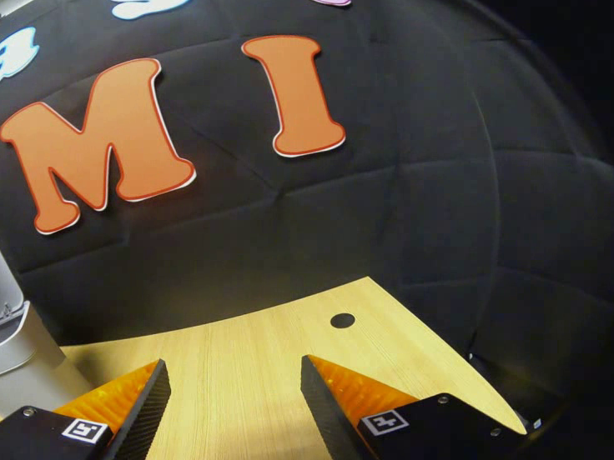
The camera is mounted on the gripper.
What is the true 3D distance from the spot at pixel <7, 157> to the spot at pixel <314, 143>?
(a) 169 centimeters
(b) 63 centimeters
(c) 103 centimeters
Answer: (b) 63 centimeters
Give the 3D distance separating the spot at pixel <315, 249> and the spot at pixel <111, 272>.
(a) 78 centimeters
(b) 45 centimeters
(c) 135 centimeters
(d) 26 centimeters
Answer: (b) 45 centimeters
Which is nearer in depth, the spot at pixel <315, 249> or the spot at pixel <314, 143>?
(a) the spot at pixel <314, 143>
(b) the spot at pixel <315, 249>
Answer: (a) the spot at pixel <314, 143>
If you stretched a string from the spot at pixel <130, 355> straight to the spot at pixel <35, 400>, how long would it be?
(a) 33 centimeters
(b) 16 centimeters
(c) 68 centimeters
(d) 142 centimeters
Answer: (a) 33 centimeters
Between the spot at pixel <35, 400> and the spot at pixel <111, 272>, which is at greater depth?
(a) the spot at pixel <35, 400>
(b) the spot at pixel <111, 272>
Answer: (b) the spot at pixel <111, 272>
If you measured from the camera, would the spot at pixel <425, 277> or the spot at pixel <130, 355> be closer?
(a) the spot at pixel <425, 277>
(b) the spot at pixel <130, 355>
Answer: (b) the spot at pixel <130, 355>
Is the spot at pixel <7, 157> less than 20 centimeters away from where the picture was taken?
(a) Yes
(b) No
Answer: (b) No
